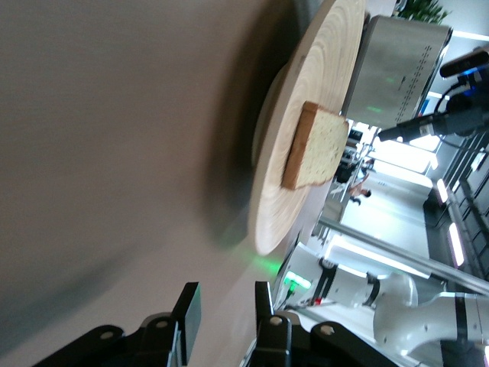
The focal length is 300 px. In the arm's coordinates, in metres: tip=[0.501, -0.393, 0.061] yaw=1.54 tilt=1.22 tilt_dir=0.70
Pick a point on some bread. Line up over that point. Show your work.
Bread: pixel (322, 131)
Going straight down, the gripper lands at: (138, 251)
Gap right in the picture ≈ 0.219 m
Gap up in the picture ≈ -0.044 m, ignoring height (the point only appears above the landing spot because of the viewpoint)
Picture right, in the arm's axes = (cos(yaw), sin(yaw)) = (cos(1.54), sin(1.54)) = (0.031, 1.000)
Picture up, in the arm's axes = (-sin(yaw), cos(yaw)) = (-1.000, 0.031)
Move = gap right * picture right + gap up * picture up = 0.219 * (0.031, 1.000) + (-0.044) * (-1.000, 0.031) = (0.051, 0.218) m
Goal = tip + move = (0.501, -0.393) + (0.051, 0.218) = (0.552, -0.175) m
Distance to move = sqrt(0.051^2 + 0.218^2) = 0.224 m
Lined up already (within 0.02 m)? 0.224 >= 0.02, so no
